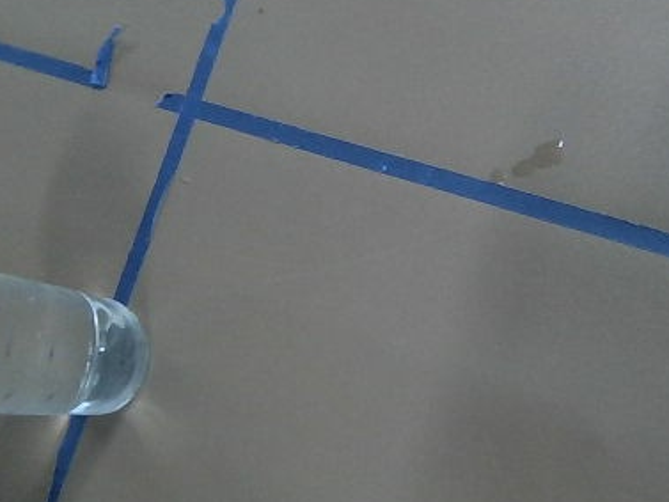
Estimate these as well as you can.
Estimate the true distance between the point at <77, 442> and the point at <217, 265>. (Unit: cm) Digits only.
11.8
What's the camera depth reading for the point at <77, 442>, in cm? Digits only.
43.0
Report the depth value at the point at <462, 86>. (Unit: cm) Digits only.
38.7
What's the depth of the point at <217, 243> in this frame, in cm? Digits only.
42.0
